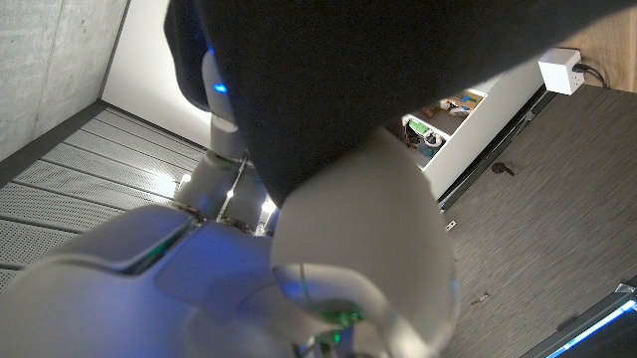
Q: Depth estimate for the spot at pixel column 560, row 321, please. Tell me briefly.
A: 1.4 meters from the camera.
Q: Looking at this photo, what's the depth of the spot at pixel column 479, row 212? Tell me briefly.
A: Around 2.0 meters.
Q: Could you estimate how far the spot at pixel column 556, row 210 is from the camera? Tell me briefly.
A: The spot at pixel column 556, row 210 sits about 1.6 meters away.
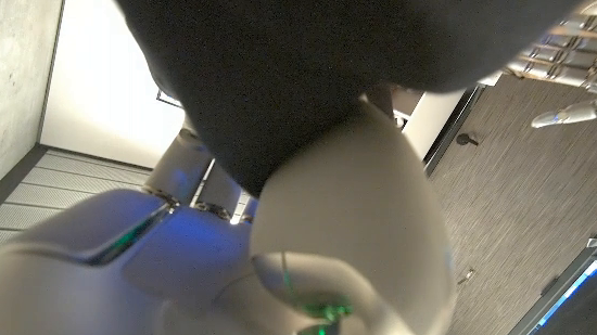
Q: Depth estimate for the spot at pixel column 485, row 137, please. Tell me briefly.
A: 2.1 meters from the camera.
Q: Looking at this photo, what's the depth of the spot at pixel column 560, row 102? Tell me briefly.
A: Around 1.8 meters.
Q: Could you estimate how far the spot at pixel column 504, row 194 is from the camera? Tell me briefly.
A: The spot at pixel column 504, row 194 sits about 1.8 meters away.
